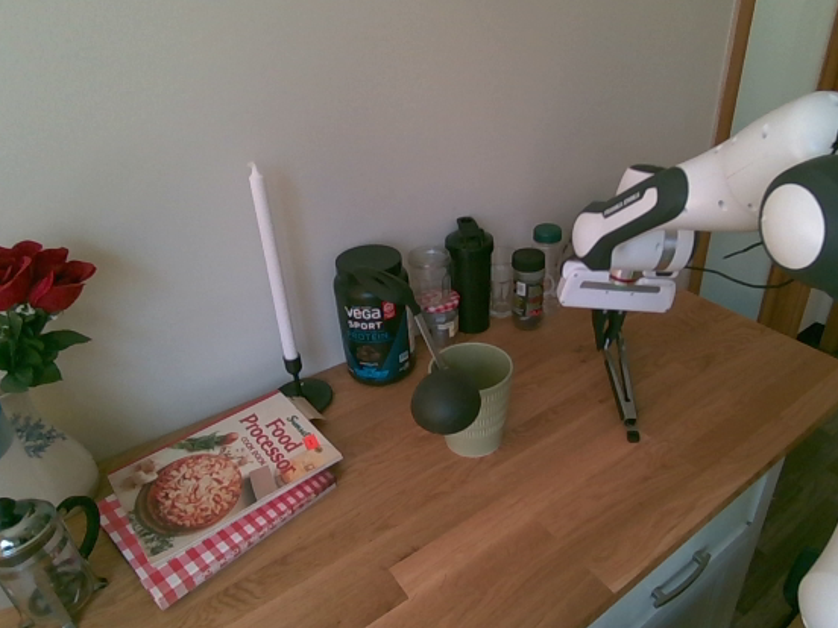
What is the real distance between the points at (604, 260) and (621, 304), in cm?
22.1
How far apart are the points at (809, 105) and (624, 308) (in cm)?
53.4
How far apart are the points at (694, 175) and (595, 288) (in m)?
0.370
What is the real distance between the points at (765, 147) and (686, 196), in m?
0.114
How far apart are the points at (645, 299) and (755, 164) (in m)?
0.468
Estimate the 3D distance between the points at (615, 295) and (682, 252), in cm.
19.2
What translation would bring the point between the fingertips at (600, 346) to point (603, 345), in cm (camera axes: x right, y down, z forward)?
0.4, -0.3, -0.6
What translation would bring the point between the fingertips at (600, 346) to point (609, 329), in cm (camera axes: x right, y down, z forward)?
0.9, -3.2, -3.5
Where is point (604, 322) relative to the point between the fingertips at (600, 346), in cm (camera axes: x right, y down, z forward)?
-0.1, -4.6, -4.5
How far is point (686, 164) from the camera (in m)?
0.676
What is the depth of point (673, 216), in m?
0.682
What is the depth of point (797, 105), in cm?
54.3
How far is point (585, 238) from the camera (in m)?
0.834
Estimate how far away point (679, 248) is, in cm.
83.8
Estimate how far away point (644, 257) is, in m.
0.837
